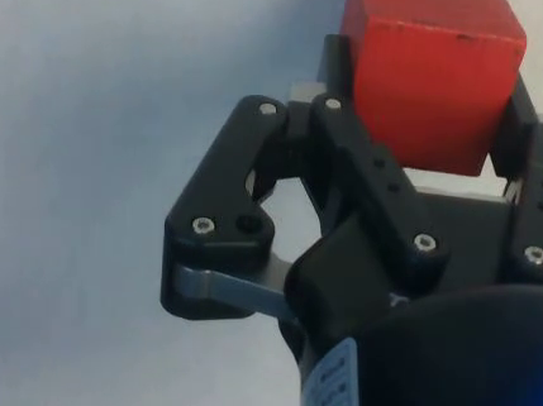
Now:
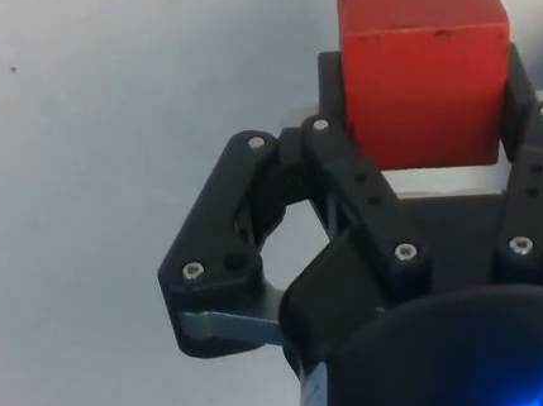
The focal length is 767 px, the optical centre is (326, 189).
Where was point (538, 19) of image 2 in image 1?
out of view
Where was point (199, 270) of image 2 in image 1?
moved
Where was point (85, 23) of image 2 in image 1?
hidden
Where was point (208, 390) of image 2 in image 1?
out of view
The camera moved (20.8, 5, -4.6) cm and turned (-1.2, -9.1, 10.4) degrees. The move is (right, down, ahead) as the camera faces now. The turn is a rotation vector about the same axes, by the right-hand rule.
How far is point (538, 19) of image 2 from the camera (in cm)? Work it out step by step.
Match in image 1: out of view, so can't triangulate
Depth by eye ≈ 38.9 cm
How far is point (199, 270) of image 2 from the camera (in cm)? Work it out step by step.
Match in image 1: it moved, so can't triangulate
Depth by eye ≈ 14.7 cm
